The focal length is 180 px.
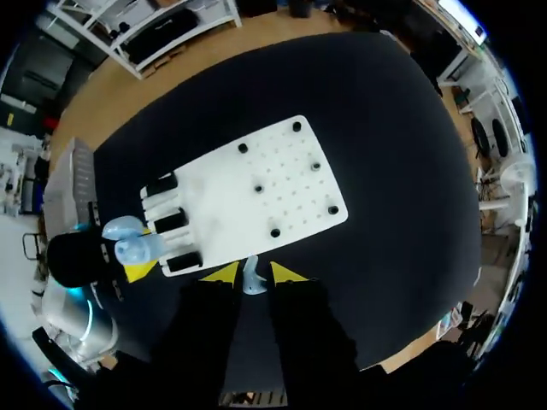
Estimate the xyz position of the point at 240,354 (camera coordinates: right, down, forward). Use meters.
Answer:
(-0.038, 0.274, 0.231)

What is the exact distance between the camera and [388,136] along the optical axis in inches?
8.77

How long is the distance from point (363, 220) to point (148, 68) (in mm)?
2163

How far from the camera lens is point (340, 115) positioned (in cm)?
23.5

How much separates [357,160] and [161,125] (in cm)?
33.7

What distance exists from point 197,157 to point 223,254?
14.9 centimetres

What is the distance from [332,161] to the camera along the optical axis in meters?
0.233

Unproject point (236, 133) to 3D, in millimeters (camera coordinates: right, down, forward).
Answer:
(-38, -98, 255)

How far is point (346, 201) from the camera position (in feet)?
0.746

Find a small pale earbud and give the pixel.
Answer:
(249,279)

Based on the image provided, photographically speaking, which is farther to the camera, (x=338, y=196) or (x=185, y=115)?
(x=185, y=115)

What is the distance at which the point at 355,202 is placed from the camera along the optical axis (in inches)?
8.89

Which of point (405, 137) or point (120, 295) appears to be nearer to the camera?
point (405, 137)

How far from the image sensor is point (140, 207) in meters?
0.272

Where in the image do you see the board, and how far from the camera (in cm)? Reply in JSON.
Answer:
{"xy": [248, 196], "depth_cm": 24.1}

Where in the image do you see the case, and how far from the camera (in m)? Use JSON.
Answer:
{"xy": [130, 243], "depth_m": 0.113}

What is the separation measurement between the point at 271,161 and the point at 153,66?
1.984 m

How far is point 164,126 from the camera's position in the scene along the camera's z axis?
27.6 centimetres

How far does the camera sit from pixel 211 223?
9.67 inches
